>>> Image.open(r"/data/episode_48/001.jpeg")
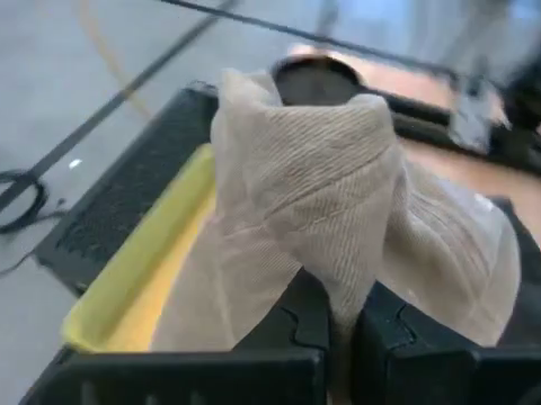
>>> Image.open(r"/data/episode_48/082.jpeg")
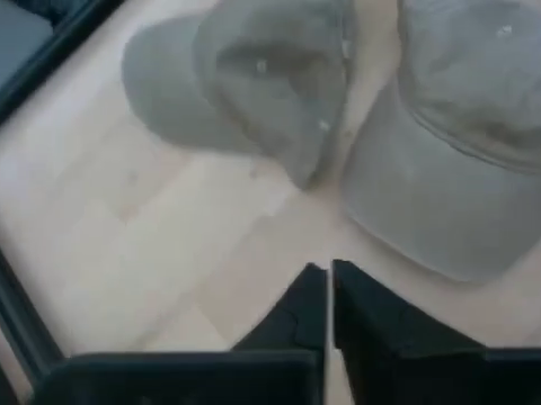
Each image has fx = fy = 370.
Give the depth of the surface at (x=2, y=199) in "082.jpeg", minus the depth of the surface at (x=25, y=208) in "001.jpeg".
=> -104.7 cm
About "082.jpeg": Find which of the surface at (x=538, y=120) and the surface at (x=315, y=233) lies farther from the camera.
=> the surface at (x=315, y=233)
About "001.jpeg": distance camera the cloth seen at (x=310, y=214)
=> about 8.3 cm
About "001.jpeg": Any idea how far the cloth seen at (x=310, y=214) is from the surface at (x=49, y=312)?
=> about 138.3 cm
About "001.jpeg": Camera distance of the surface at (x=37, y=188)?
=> about 136.3 cm
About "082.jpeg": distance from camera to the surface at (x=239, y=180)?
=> about 31.6 cm
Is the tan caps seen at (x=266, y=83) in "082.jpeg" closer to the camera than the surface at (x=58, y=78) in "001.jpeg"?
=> yes
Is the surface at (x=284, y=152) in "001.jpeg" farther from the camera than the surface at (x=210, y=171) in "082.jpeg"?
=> no
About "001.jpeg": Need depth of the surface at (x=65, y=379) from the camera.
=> about 3.7 cm
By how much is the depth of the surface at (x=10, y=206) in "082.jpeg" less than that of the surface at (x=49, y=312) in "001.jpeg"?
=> 81.5 cm
